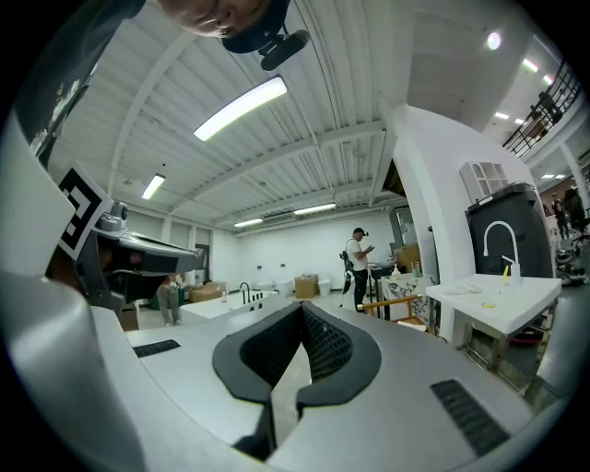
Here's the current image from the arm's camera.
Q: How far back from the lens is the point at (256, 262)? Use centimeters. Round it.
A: 536
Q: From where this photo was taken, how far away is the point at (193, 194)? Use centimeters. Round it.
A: 275
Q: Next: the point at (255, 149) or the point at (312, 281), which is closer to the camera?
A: point at (255, 149)
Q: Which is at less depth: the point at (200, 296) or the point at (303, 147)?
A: point at (303, 147)
